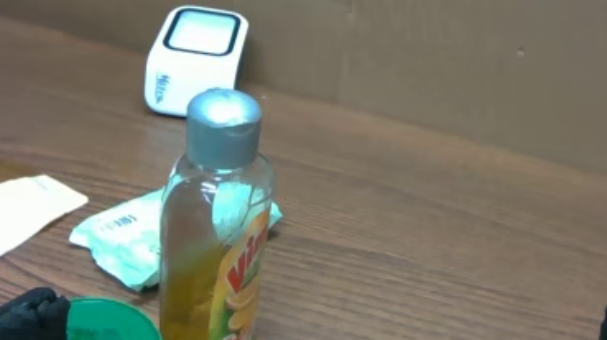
Question: Turn the image a quarter turn counterclockwise. Which of the white barcode scanner or the bottle seen at [217, 189] would then be further right?
Answer: the bottle

Question: To centre the white barcode scanner in the frame, would a left or right pan of the camera help?
Answer: left

